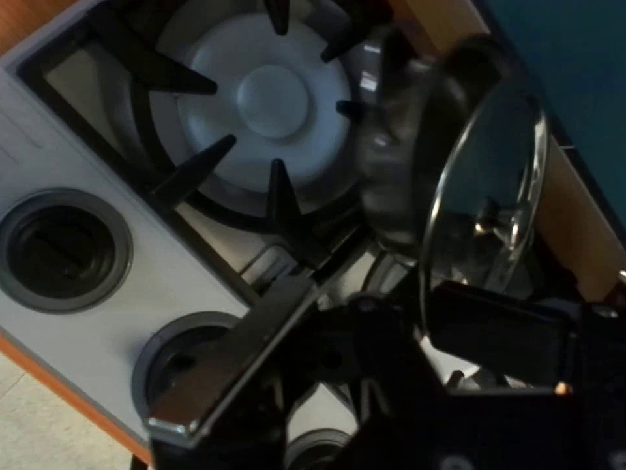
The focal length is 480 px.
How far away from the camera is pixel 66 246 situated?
19.2 centimetres

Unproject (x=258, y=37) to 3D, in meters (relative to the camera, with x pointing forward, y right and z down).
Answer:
(0.207, -0.023, -0.084)

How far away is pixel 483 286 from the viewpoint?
0.535ft

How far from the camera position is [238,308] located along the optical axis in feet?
0.721

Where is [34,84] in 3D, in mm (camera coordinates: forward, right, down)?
(190, -105, -57)

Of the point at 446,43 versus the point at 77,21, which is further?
the point at 446,43

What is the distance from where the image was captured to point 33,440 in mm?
817

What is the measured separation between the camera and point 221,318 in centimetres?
21.5

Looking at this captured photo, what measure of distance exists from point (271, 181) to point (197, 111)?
4.3cm

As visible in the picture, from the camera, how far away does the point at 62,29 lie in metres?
0.189

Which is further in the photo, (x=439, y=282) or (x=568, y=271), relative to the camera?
(x=568, y=271)

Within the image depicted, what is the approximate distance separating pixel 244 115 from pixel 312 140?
0.032 metres

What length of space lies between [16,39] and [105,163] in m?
0.057

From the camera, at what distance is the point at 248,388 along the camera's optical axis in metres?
0.093

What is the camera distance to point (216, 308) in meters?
0.217

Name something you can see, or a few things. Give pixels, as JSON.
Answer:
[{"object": "silver lid", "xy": [487, 189]}, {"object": "small silver pot", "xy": [389, 163]}]

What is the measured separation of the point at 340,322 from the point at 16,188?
147mm

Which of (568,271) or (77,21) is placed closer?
(77,21)
